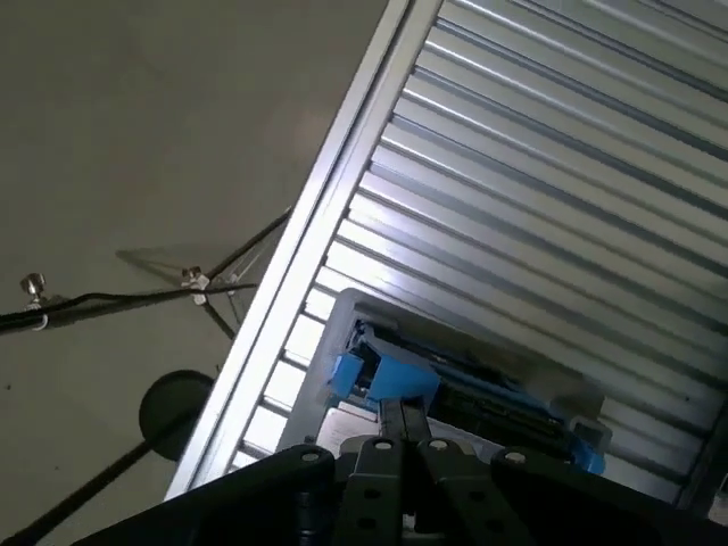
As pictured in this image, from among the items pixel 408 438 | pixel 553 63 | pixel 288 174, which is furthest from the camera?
pixel 288 174

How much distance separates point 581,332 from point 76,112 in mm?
1320

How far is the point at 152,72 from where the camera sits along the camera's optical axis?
116.1 centimetres

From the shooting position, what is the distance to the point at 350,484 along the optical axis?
0.290ft

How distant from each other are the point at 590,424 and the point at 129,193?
3.902 ft

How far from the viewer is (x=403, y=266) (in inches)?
13.60

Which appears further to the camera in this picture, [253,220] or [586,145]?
[253,220]

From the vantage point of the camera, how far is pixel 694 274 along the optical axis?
34.4 centimetres

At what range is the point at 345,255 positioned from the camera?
346 mm

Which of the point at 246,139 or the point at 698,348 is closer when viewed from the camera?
the point at 698,348

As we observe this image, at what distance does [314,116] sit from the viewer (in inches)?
45.37

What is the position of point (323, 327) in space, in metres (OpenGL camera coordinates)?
(-0.030, -0.036, -0.345)

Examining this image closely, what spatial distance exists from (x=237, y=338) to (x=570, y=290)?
0.258 meters

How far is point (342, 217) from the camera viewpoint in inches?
13.70

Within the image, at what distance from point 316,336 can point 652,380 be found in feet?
0.861

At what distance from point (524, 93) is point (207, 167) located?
3.211 feet

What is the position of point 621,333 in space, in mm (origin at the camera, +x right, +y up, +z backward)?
(200, -42, -346)

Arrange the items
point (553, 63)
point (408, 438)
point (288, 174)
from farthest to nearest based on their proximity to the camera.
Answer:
point (288, 174)
point (553, 63)
point (408, 438)

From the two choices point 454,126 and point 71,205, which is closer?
point 454,126

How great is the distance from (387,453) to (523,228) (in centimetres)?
27.8

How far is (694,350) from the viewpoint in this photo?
34.6cm

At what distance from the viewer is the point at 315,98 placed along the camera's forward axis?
1.153 meters

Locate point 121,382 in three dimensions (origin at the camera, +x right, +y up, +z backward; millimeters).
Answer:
(-629, -269, -1161)
